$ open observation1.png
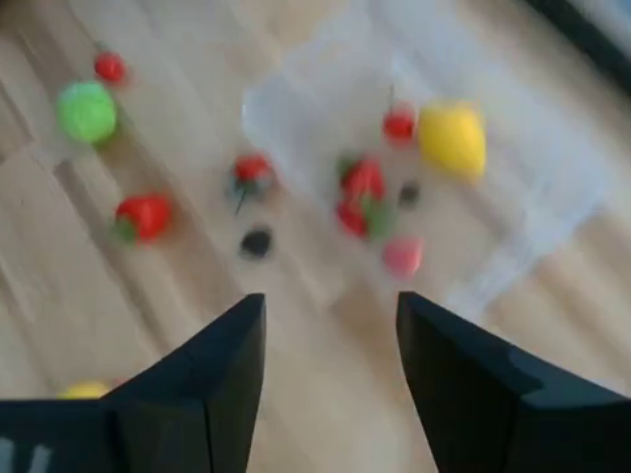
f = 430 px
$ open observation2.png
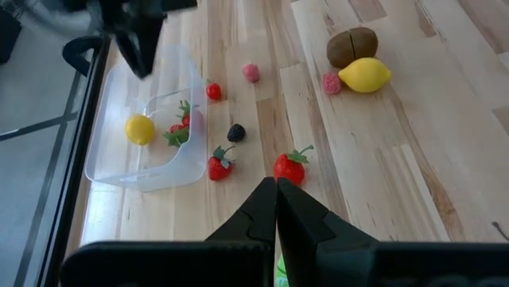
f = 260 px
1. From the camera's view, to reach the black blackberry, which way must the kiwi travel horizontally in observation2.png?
Left.
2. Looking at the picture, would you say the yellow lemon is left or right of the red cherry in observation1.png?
Right.
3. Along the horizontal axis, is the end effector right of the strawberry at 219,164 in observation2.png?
Yes.
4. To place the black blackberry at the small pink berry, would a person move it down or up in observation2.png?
Up.
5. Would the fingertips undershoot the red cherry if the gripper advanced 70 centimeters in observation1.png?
No.
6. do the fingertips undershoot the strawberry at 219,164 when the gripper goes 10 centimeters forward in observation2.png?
Yes.
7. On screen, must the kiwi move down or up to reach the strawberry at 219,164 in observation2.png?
Down.
